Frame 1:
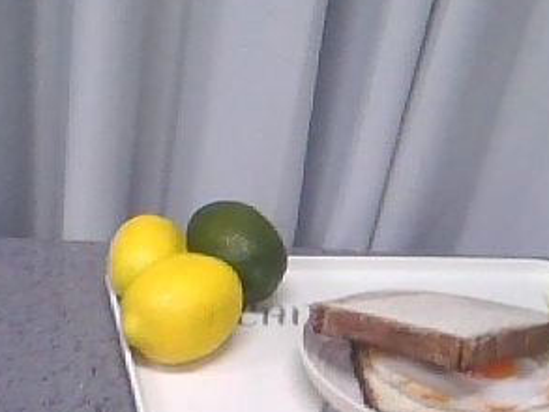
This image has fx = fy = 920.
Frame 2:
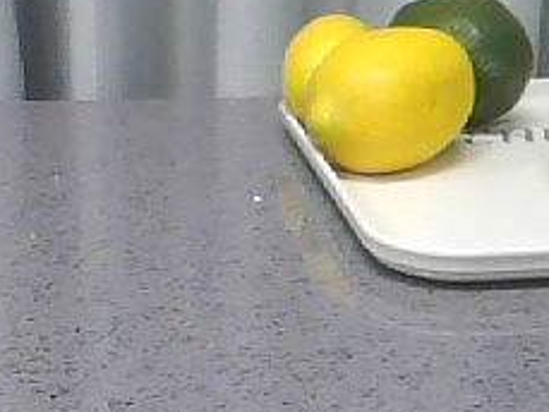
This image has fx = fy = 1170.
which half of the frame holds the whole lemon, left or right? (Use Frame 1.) Left.
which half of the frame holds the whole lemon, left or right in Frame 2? Right.
